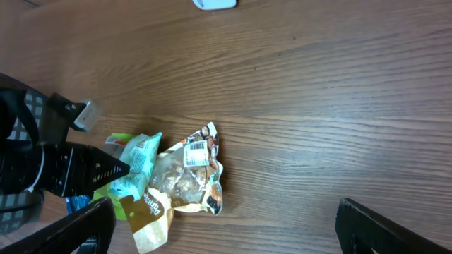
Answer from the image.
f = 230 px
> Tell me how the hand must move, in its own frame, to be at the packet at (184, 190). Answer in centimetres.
left 6.6, down 18.5, forward 22.8
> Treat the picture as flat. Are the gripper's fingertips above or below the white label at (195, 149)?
below
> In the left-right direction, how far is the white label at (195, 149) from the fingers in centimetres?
left 5.0
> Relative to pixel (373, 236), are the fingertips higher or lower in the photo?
higher
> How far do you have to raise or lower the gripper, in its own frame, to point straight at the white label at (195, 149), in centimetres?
down 12.7
